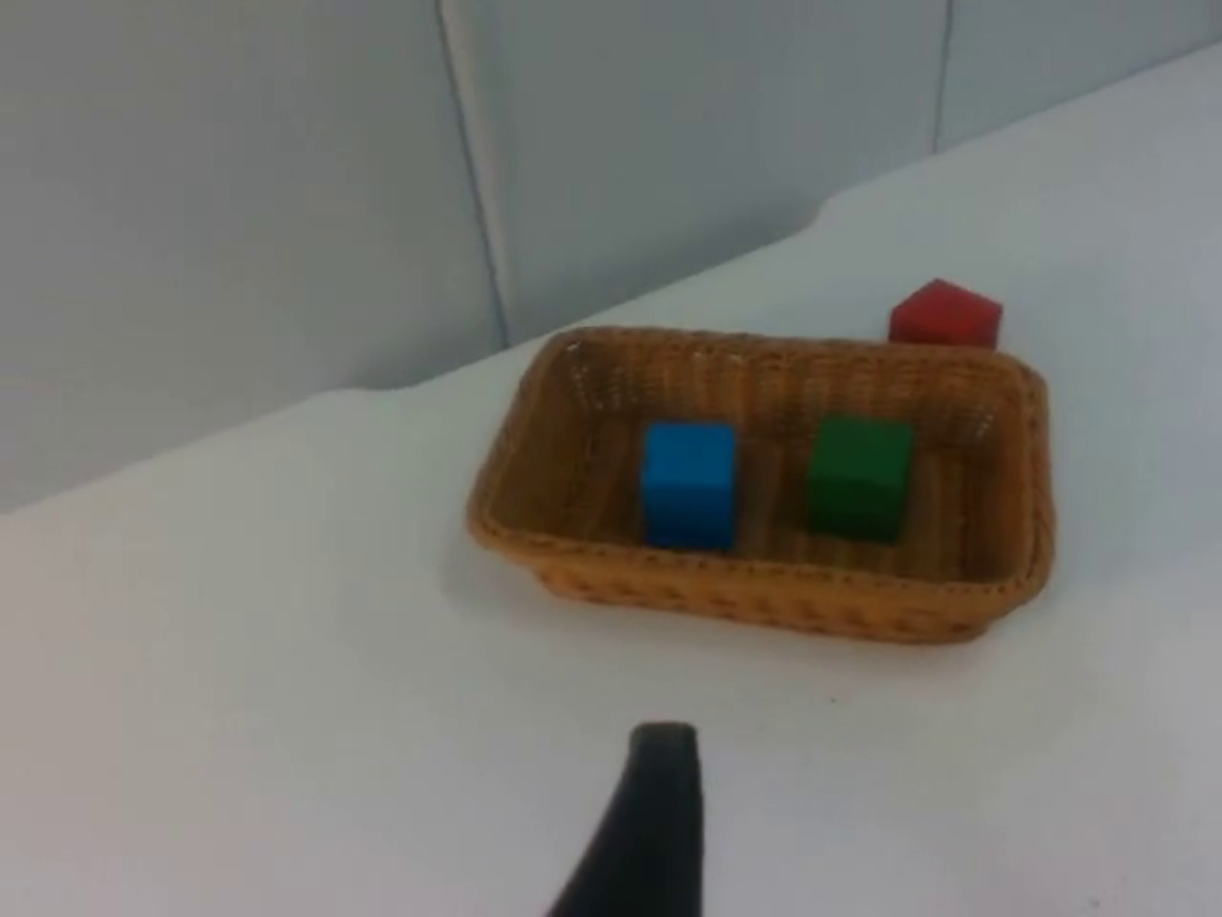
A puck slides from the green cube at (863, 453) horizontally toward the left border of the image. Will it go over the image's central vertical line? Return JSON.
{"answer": "yes"}
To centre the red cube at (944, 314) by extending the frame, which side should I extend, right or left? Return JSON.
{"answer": "right"}
